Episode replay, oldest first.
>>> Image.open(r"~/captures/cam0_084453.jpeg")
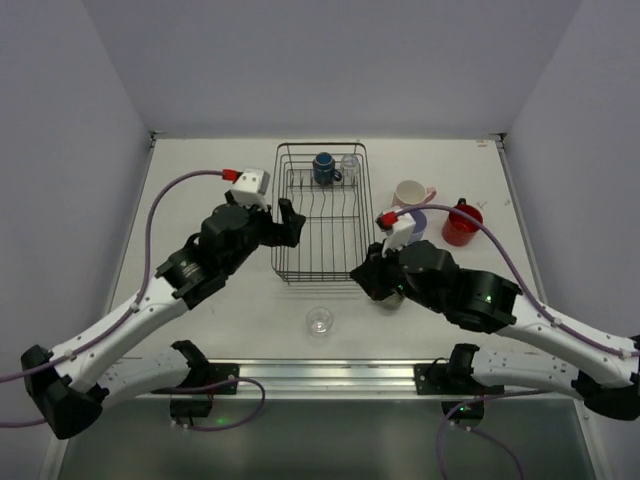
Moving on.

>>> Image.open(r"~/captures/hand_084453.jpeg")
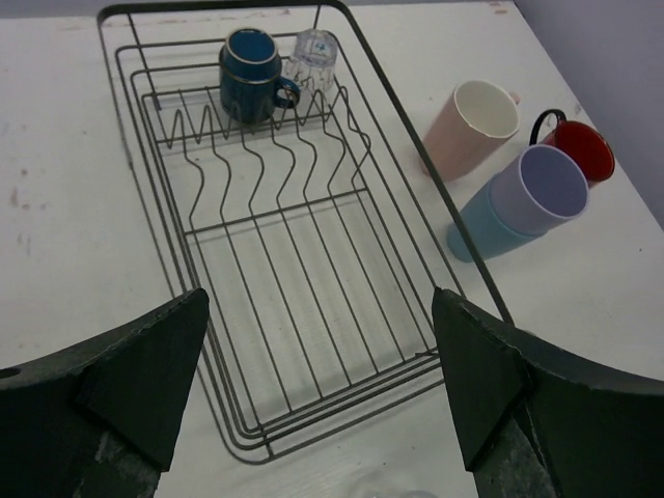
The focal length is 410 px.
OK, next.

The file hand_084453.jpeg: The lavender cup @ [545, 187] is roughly 90 millimetres across.
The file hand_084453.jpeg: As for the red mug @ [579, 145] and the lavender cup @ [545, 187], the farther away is the red mug.
